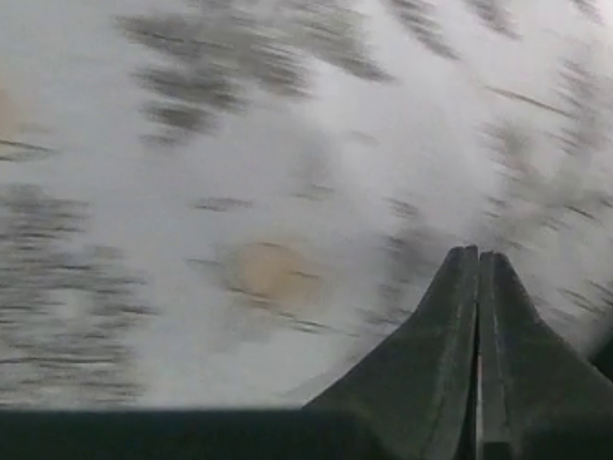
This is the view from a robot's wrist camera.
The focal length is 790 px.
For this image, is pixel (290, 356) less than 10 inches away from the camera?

Yes.

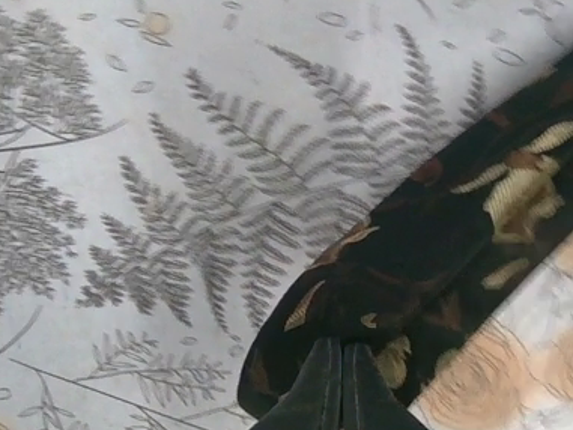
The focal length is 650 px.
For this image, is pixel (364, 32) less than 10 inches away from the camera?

Yes.

